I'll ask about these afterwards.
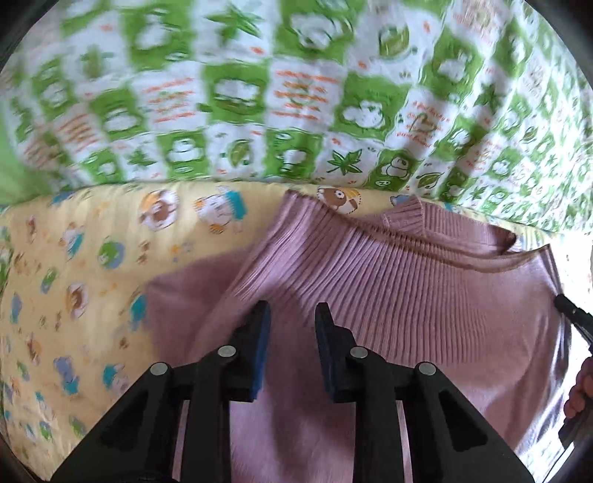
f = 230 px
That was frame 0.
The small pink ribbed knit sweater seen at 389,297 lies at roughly 5.2in from the camera.
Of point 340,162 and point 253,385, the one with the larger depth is point 340,162.
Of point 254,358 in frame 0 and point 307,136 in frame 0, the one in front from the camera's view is point 254,358 in frame 0.
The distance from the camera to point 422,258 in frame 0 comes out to 5.8in.
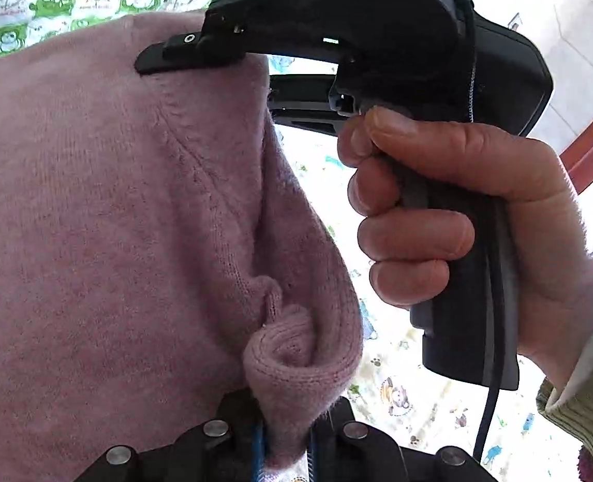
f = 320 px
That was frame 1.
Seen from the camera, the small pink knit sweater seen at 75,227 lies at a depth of 3.5in.
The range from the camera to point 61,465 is 2.5in.
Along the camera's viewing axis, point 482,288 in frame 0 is 5.3in out.
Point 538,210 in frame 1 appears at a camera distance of 3.1in.
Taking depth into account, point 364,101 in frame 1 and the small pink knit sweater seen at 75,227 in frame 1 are 4.4in apart.
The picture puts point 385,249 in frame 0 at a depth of 5.9in.
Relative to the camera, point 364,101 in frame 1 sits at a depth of 4.4in.
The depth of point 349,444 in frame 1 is 2.5in.
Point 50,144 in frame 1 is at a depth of 3.6in.
